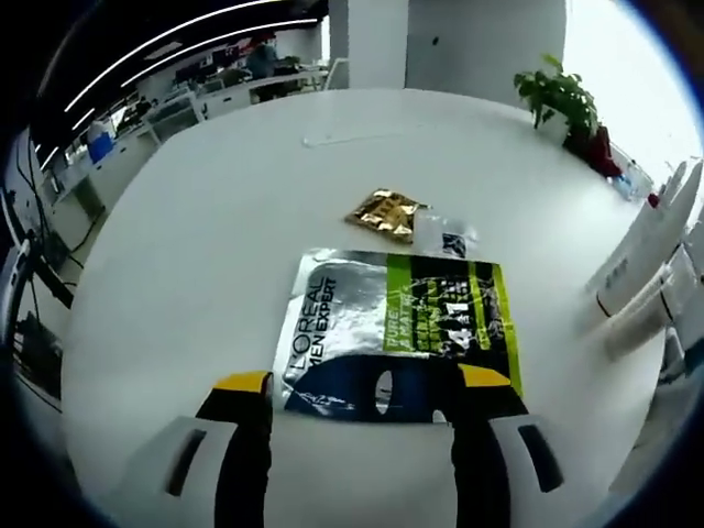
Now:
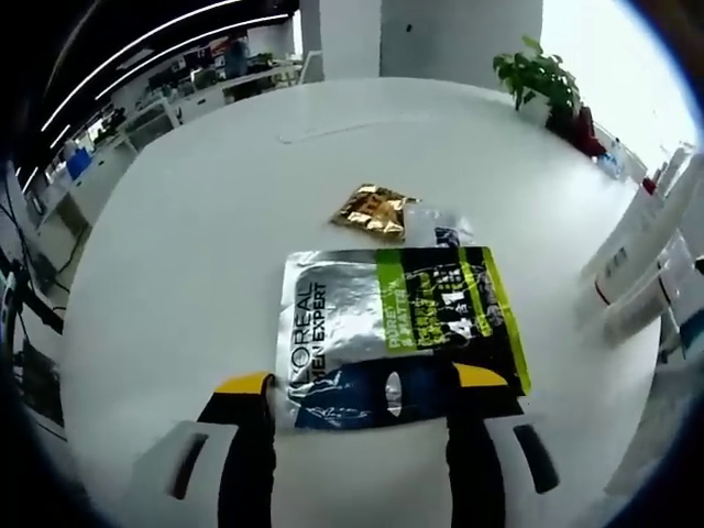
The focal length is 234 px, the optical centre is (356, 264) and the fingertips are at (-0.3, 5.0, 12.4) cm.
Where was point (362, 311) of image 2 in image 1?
[366, 309]
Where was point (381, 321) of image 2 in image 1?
[382, 320]
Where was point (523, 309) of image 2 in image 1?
[523, 323]
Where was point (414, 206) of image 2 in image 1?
[424, 212]
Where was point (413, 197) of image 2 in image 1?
[424, 204]
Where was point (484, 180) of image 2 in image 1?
[496, 194]
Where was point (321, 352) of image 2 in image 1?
[321, 342]
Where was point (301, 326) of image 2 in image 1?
[307, 315]
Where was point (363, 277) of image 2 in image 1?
[372, 278]
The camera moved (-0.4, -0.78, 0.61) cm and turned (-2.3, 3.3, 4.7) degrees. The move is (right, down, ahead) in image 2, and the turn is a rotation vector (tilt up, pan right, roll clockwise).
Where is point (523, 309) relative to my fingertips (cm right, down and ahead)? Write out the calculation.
Same point in image 1: (523, 323)
Lens distortion: too large to triangulate
Depth by eye ≈ 14.0 cm
Right of the camera ≈ 12.4 cm
Down from the camera ≈ 3.4 cm
Offset = (right, down, depth) - fingertips = (12.4, 3.4, 14.0) - (-0.3, 5.0, 12.4) = (12.7, -1.6, 1.6) cm
Between the fingers? no
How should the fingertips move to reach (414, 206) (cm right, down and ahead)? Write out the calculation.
Same point in image 1: (424, 212)
Lens distortion: small
Corrected for the turn = (424, 212) rotated by (2.3, -3.3, -4.7) degrees = (405, 198)
Shift in x = 405 - 414 = -9 px, too small to triangulate
Depth by eye ≈ 20.6 cm
Right of the camera ≈ 5.3 cm
Down from the camera ≈ -5.4 cm
Offset = (right, down, depth) - fingertips = (5.3, -5.4, 20.6) - (-0.3, 5.0, 12.4) = (5.6, -10.4, 8.2) cm
Between the fingers? no
